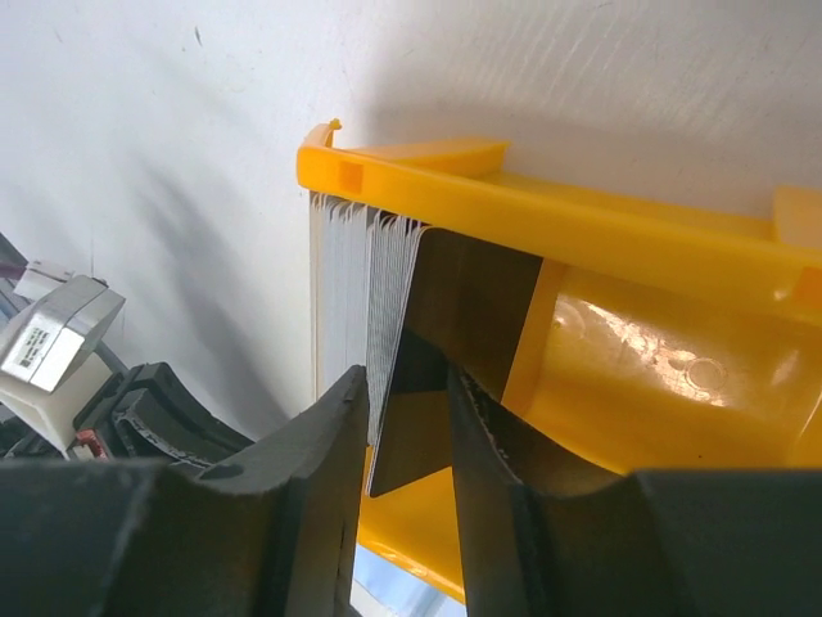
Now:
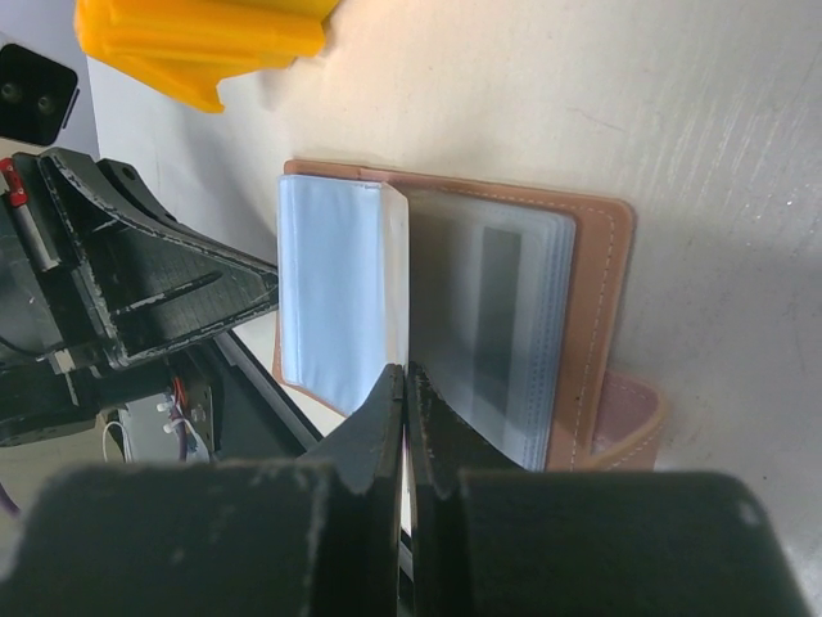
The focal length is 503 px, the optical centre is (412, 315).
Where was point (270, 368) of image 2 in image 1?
hidden
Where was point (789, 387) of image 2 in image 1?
out of view
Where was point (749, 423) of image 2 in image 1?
out of view
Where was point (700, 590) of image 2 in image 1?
on the gripper
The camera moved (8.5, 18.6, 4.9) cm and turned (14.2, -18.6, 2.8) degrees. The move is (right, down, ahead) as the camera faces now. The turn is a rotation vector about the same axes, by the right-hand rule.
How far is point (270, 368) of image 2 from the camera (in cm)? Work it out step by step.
Same point in image 1: hidden, so can't triangulate
Estimated depth ≈ 29.1 cm
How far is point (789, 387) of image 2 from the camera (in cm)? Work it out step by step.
Same point in image 1: out of view, so can't triangulate
Estimated depth ≈ 9.4 cm
